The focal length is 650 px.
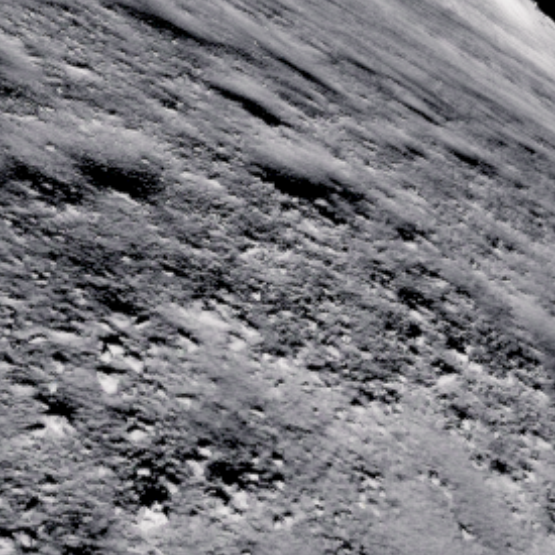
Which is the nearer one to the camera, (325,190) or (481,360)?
(481,360)

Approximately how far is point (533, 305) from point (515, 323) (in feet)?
1.86

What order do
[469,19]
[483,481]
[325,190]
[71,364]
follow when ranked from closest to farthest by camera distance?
[71,364] < [483,481] < [325,190] < [469,19]

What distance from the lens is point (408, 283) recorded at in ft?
12.3

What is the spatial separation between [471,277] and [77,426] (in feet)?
10.4

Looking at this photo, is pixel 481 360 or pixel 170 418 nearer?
pixel 170 418

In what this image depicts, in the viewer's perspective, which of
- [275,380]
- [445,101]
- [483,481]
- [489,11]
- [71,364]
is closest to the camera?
[71,364]

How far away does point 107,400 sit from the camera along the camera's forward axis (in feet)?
6.42

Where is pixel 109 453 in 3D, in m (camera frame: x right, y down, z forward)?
(-0.44, 0.45, 1.84)

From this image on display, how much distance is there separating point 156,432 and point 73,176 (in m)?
1.25

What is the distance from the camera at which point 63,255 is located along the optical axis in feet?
7.59

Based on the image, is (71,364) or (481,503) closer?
(71,364)

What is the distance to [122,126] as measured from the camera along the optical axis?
10.8 ft

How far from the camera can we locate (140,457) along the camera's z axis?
1.88 metres

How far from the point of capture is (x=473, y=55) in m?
22.6

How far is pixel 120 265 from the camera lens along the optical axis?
8.01 ft

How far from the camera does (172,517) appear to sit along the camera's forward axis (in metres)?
1.80

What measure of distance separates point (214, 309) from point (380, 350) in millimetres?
863

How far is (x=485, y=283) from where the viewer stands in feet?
14.6

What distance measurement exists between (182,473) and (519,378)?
2287 mm

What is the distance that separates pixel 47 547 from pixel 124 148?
2.01 meters

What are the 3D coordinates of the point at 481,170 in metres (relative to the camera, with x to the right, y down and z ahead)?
(2.38, -1.27, 7.34)

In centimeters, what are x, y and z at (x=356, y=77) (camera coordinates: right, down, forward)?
(98, -249, 767)
